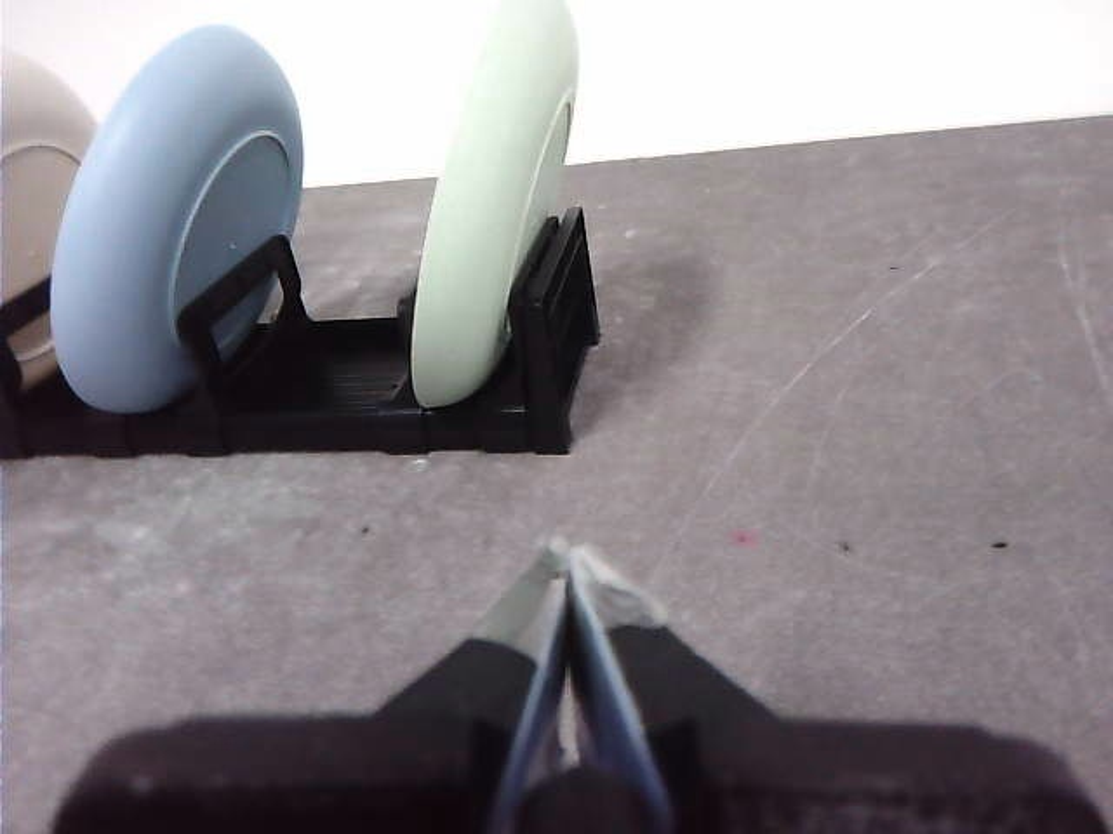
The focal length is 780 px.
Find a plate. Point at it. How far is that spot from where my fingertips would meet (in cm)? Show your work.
Where the fingertips would meet: pixel (569, 566), depth ≈ 13.4 cm
Plate: pixel (186, 181), depth ≈ 33.0 cm
Forward = object depth - fingertip depth = 33.0 - 13.4 = 19.6 cm
Right of the fingertips ≈ -16.0 cm
Down from the fingertips ≈ -12.4 cm
Total distance = √(forward² + right² + down²) = √(19.6² + (-16.0)² + (-12.4)²) = 28.2 cm
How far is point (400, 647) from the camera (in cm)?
28.1
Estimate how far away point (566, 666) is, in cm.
12.0
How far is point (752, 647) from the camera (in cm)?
26.0
